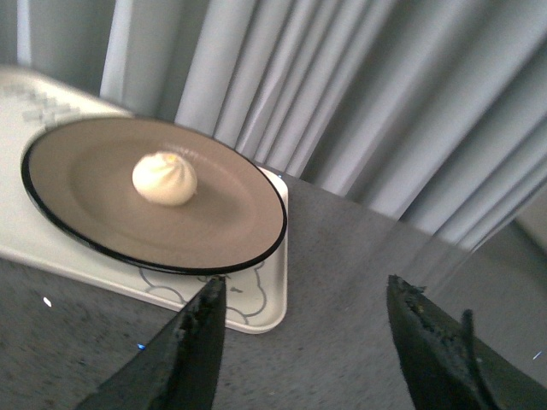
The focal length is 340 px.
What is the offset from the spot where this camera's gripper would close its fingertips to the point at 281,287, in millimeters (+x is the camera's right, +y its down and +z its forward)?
(-1, 52, 222)

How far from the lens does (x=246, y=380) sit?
0.801ft

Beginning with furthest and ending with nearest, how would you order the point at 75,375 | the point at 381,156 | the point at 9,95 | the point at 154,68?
the point at 381,156 > the point at 154,68 > the point at 9,95 > the point at 75,375

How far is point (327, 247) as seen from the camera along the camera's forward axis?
43.6 centimetres

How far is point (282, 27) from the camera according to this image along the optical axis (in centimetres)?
42.4

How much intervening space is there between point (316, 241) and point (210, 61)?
0.280 meters

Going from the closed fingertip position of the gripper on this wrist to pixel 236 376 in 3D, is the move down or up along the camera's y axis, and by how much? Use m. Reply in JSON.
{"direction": "down", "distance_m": 0.098}

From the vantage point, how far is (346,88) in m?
0.473

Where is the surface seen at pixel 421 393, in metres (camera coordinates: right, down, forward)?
(0.036, 0.044, 0.081)

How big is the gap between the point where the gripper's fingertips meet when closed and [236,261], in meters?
0.177

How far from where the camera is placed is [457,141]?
50.5 centimetres

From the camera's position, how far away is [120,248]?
237 mm

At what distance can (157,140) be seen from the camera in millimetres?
393

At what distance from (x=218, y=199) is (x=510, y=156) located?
1.478 ft

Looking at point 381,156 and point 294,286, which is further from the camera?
point 381,156

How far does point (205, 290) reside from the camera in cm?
8.8

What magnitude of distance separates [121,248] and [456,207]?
54.1 centimetres

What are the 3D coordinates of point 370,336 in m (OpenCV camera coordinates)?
(0.095, 0.125, 0.333)

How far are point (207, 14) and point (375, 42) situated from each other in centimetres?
22.5

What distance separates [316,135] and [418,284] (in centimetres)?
25.6

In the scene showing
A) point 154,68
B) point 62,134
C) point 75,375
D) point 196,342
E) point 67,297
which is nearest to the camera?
point 196,342

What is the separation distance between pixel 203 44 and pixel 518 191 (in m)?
0.530

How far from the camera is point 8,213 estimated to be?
27.5cm

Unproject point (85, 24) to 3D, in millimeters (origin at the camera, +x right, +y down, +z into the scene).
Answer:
(-259, -254, 462)

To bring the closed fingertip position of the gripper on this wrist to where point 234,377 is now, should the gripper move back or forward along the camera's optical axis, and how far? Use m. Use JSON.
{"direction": "forward", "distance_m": 0.142}

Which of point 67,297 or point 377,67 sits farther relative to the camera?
point 377,67

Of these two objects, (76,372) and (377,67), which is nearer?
(76,372)
